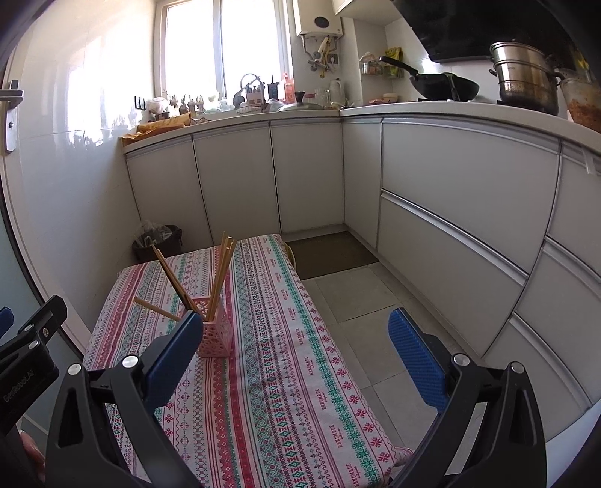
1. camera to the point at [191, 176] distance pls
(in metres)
1.059m.
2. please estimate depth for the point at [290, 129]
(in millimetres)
1081mm.
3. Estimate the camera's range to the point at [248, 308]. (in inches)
20.1in.
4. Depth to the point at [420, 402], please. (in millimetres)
497mm.
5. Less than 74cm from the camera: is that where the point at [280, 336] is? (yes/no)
Yes.
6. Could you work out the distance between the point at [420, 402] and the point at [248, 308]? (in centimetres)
57.4cm.
